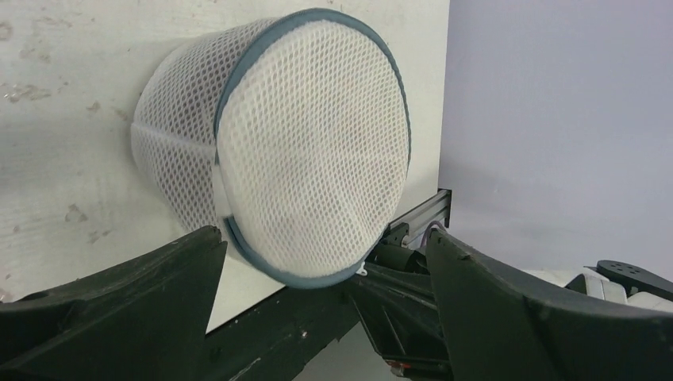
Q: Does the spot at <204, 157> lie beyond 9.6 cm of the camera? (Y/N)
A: Y
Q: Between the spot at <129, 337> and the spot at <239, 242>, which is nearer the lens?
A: The spot at <129, 337> is nearer the lens.
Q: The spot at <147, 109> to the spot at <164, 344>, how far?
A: The distance is about 16.9 cm.
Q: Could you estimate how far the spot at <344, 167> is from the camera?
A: It's 22.3 cm away.
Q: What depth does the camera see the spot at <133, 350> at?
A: Its depth is about 8.4 cm.
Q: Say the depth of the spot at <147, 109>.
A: Depth: 21.7 cm.
